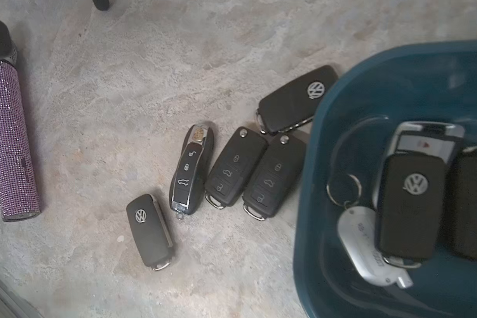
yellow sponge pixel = Yellow sponge not visible
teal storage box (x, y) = 318,146
